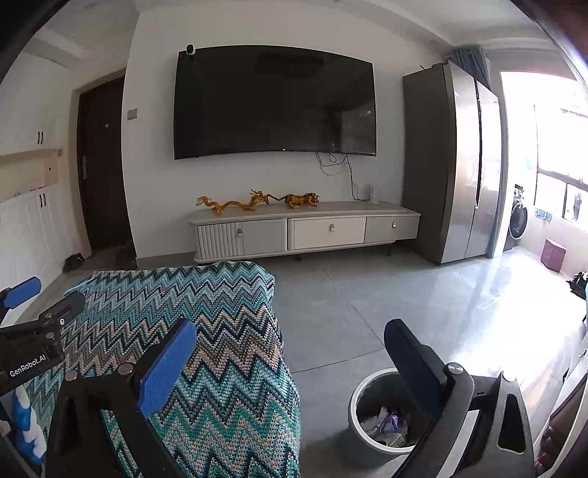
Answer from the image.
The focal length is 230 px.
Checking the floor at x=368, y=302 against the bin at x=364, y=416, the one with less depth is the bin.
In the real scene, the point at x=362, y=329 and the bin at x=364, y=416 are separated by 55.7 centimetres, point to point.
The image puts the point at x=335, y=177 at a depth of 172.5 centimetres.
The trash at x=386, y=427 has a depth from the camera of 39.5 centimetres.
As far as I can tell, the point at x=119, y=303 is 42.3 centimetres from the camera.
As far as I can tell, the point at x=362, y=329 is 102.3 centimetres from the camera.
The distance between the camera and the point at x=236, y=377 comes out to 28.4 centimetres.
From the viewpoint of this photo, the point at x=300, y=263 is 169.8 centimetres away.
